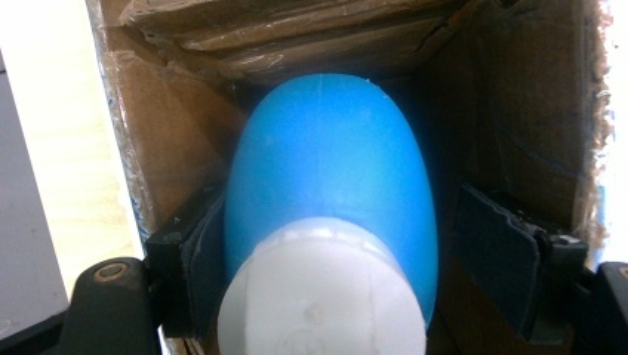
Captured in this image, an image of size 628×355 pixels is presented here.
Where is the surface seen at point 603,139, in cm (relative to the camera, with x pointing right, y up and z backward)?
(5.9, 0.8, -6.6)

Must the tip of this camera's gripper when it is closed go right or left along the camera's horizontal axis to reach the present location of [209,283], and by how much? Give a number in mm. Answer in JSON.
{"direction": "left", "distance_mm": 35}

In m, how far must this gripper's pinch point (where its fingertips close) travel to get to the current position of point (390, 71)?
0.093

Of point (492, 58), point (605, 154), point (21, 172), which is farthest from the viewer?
point (21, 172)

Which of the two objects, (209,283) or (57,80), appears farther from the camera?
(57,80)

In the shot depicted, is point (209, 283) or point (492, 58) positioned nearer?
point (209, 283)

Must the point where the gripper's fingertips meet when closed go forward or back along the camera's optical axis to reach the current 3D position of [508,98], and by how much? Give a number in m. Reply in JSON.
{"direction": "back", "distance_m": 0.021}

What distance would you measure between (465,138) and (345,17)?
61mm

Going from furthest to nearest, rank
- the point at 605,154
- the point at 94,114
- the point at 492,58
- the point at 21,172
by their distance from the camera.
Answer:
the point at 21,172 > the point at 94,114 > the point at 492,58 > the point at 605,154

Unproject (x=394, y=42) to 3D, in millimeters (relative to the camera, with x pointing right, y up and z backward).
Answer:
(32, 54, -128)

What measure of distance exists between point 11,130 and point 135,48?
122.7 cm

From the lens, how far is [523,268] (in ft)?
0.221

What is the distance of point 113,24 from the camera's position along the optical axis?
2.82 inches

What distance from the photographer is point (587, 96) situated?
6.6 centimetres

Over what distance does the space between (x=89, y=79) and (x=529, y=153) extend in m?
0.304

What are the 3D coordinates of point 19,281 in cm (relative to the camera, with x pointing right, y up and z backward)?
(-95.0, -33.6, -103.0)

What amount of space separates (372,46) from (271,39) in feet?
0.146

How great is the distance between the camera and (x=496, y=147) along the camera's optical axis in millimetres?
93

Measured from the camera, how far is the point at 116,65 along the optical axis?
0.070m

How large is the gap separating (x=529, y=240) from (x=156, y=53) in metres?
0.101

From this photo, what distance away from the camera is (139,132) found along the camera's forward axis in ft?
0.251

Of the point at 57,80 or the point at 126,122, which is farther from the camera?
the point at 57,80

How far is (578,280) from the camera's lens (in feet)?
0.203

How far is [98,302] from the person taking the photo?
0.184ft

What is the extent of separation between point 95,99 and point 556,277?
311 millimetres

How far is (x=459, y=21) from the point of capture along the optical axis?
0.113 metres

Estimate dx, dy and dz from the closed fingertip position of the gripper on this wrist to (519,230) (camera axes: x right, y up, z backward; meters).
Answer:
(0.034, -0.004, 0.045)
